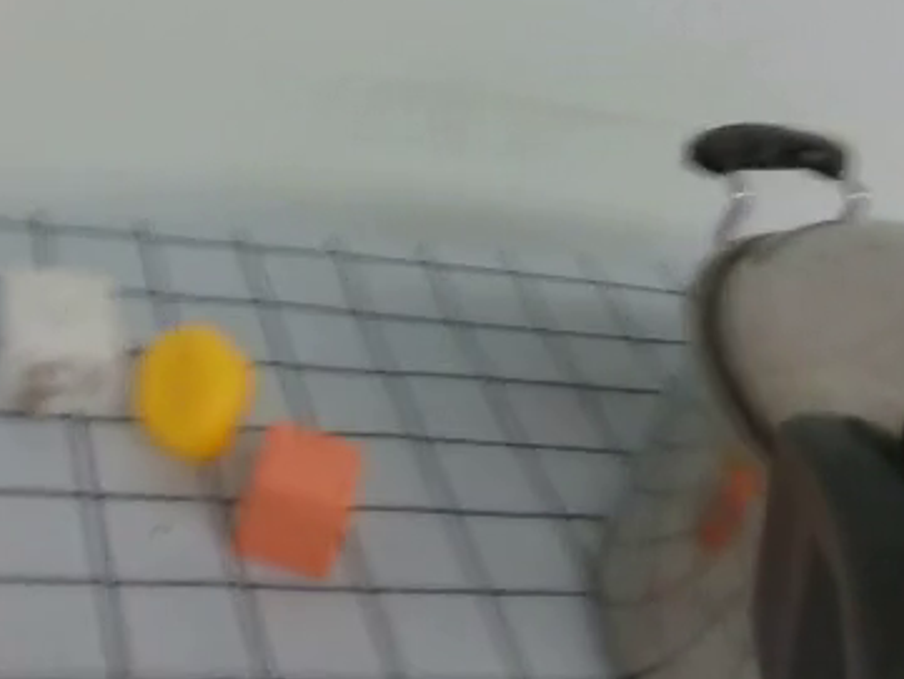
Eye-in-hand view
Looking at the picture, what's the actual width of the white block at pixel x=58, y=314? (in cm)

4.6 cm

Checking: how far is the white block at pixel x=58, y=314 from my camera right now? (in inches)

23.0 in

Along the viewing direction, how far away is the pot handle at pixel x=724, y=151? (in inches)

23.3 in

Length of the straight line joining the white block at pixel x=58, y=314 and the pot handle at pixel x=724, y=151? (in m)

0.267 m

